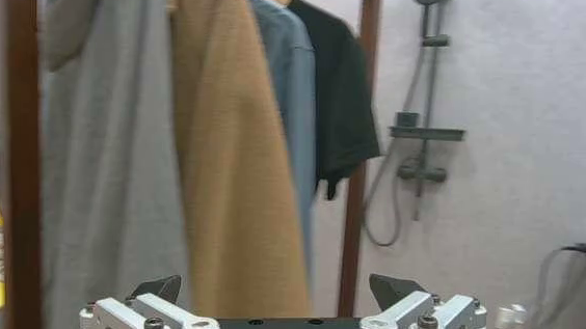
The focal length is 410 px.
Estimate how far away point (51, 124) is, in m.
0.444
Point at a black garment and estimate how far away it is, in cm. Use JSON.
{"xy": [347, 139], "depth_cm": 54.8}
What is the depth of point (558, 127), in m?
1.525
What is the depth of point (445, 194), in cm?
169.8
